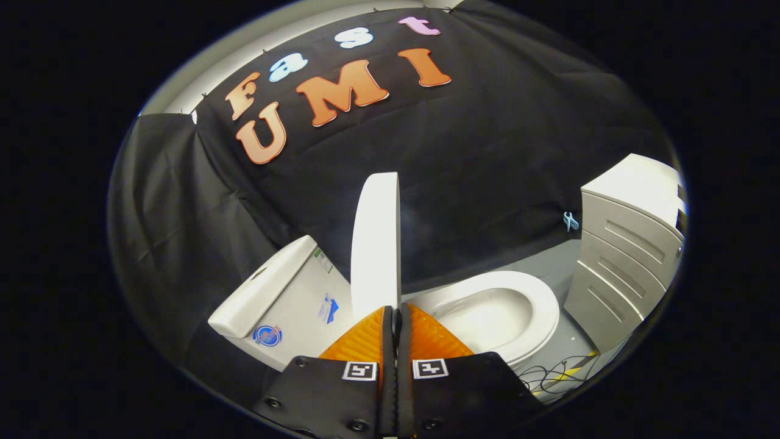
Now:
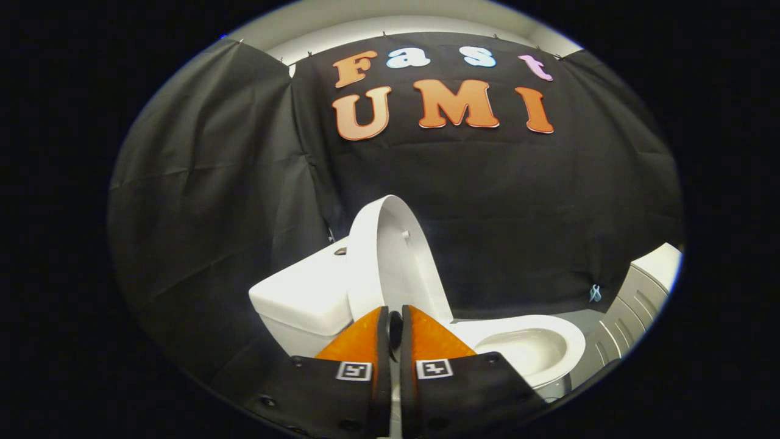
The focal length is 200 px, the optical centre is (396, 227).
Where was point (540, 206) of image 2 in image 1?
[466, 157]
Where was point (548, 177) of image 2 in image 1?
[463, 125]
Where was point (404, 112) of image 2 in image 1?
[296, 119]
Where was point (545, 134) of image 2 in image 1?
[442, 85]
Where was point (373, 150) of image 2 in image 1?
[286, 164]
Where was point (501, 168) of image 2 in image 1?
[407, 135]
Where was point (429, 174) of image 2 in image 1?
[340, 166]
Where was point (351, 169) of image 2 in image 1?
[275, 187]
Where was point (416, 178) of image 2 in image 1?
[331, 174]
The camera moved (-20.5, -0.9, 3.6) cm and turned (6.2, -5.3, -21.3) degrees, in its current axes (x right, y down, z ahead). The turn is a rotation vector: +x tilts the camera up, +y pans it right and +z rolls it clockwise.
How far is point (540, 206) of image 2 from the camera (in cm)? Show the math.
In image 1: (466, 157)
Lens distortion: too large to triangulate
Estimated depth ~ 80.5 cm
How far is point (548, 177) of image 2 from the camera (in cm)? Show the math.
In image 1: (463, 125)
Lens distortion: too large to triangulate
Estimated depth ~ 74.3 cm
